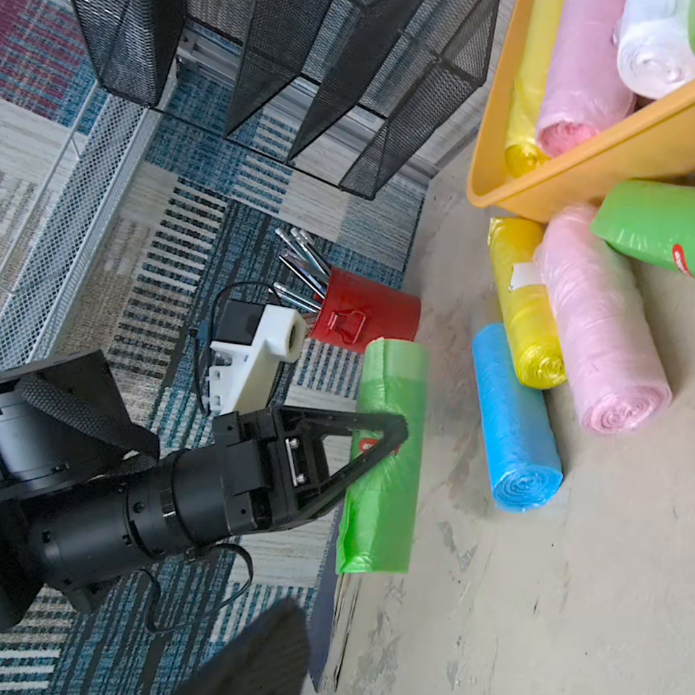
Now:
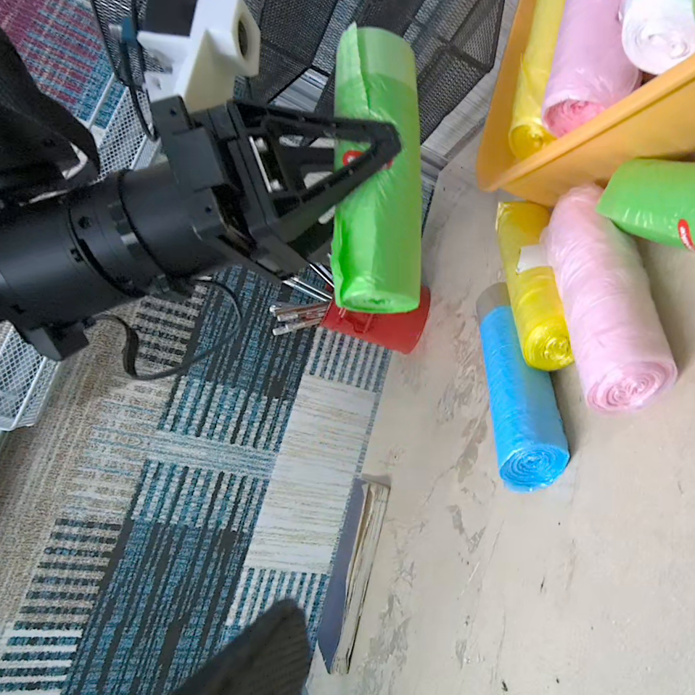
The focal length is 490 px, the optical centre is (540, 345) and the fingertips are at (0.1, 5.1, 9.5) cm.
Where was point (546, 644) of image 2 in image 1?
[539, 668]
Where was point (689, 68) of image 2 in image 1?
[683, 97]
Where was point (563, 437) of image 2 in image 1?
[556, 458]
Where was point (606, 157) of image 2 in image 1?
[600, 177]
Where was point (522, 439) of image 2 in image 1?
[515, 461]
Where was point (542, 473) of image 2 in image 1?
[535, 493]
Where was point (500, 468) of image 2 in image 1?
[492, 488]
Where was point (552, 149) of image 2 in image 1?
[546, 169]
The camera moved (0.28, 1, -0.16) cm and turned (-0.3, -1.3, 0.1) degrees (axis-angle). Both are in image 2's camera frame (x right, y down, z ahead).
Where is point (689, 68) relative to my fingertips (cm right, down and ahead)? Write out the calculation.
Match in image 1: (683, 97)
Lens distortion: small, but non-square pixels can throw off triangulation
Depth ~ 21.2 cm
Right of the camera ~ 6.5 cm
Down from the camera ~ -11.2 cm
Offset = (right, down, depth) - fingertips = (6.5, -11.2, 21.2) - (0.1, 5.1, 9.5) = (6.4, -16.3, 11.7) cm
Would closing now pinch that exact spot? no
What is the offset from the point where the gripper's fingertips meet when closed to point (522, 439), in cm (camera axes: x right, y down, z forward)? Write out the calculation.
Match in image 1: (515, 461)
Lens distortion: small, but non-square pixels can throw off triangulation
Depth ~ 30.6 cm
Right of the camera ~ -1.1 cm
Down from the camera ~ 5.5 cm
Offset = (right, down, depth) - fingertips = (-1.1, 5.5, 30.6) - (0.1, 5.1, 9.5) = (-1.2, 0.4, 21.1) cm
Would closing now pinch that exact spot? no
